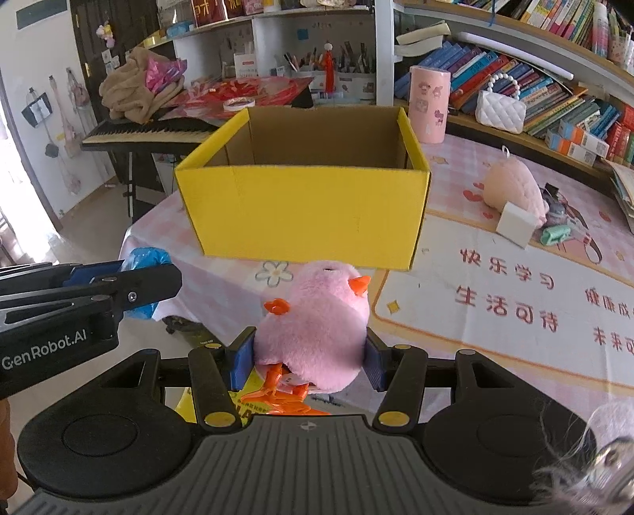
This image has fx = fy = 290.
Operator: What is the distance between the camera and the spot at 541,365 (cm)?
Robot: Close to 21.1 cm.
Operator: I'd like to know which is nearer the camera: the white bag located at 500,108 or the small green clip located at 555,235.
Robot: That's the small green clip.
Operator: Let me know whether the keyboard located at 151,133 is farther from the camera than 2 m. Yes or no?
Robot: no
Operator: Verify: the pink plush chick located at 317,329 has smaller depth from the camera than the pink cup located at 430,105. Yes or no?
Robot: yes
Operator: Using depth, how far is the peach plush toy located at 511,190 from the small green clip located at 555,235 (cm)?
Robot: About 9.7 cm, straight-line.
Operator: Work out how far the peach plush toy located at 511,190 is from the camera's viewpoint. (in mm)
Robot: Its depth is about 326 mm.
